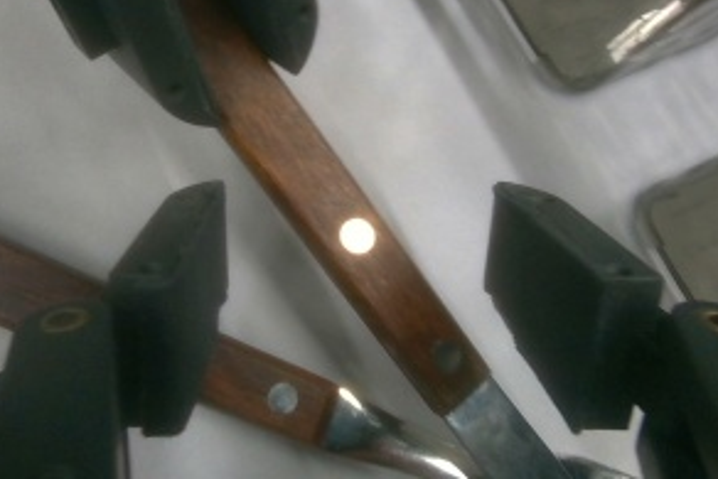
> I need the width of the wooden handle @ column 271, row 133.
0.014 m
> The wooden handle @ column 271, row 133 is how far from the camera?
0.099 m
